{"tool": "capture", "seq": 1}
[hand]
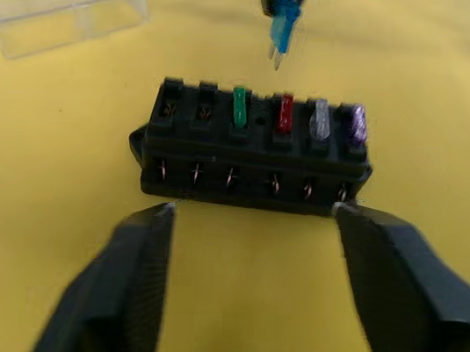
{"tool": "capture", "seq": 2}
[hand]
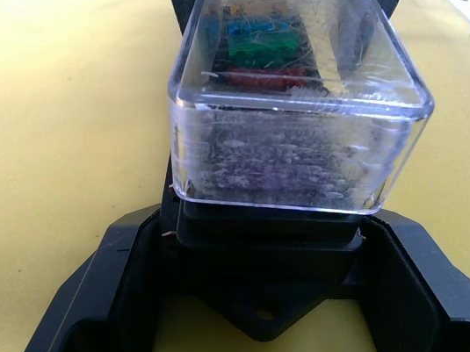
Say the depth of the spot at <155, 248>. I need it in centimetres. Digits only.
7.6
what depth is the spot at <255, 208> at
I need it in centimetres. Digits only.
6.7
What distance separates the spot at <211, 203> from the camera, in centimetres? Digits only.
6.6
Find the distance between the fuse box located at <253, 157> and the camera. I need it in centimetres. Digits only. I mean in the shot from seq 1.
13.7
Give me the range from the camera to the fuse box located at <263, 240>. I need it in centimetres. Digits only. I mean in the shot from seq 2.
7.0
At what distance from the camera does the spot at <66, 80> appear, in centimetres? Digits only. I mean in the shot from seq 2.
15.0
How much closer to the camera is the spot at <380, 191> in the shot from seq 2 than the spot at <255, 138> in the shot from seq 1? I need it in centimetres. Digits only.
7.8
